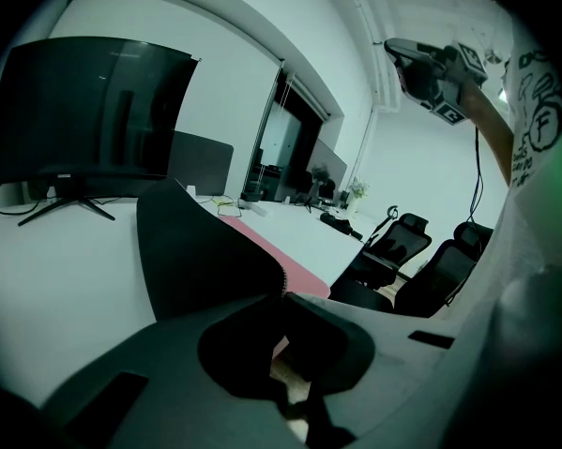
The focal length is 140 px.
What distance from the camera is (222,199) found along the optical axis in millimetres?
655

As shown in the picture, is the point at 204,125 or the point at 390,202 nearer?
the point at 204,125

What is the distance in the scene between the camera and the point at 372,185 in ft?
7.878

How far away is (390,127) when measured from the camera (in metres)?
1.992

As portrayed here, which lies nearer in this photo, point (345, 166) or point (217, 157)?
point (217, 157)

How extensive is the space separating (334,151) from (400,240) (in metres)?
1.208

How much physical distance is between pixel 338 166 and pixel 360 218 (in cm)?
93.7

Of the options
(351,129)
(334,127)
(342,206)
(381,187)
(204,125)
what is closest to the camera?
(204,125)

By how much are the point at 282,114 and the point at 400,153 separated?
94.68 inches

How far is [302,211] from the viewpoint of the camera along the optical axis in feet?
3.181

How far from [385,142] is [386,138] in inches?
3.92

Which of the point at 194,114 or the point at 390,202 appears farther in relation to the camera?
the point at 390,202

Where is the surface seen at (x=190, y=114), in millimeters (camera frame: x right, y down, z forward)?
(-456, -562, 540)

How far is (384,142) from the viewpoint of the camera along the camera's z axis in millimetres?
2125

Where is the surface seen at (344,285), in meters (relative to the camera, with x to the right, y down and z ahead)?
(0.424, 0.405, 0.854)

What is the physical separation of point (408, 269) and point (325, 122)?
3.071m

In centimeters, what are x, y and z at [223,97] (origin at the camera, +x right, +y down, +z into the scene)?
(-31.6, -71.0, 60.2)

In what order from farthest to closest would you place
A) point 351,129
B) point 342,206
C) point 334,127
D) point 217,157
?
point 342,206 > point 351,129 > point 334,127 > point 217,157

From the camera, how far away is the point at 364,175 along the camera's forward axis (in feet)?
8.045

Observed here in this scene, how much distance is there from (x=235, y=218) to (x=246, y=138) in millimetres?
648

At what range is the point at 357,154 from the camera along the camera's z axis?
2127 mm

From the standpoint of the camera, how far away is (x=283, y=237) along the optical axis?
489 millimetres

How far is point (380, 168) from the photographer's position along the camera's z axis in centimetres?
226.3
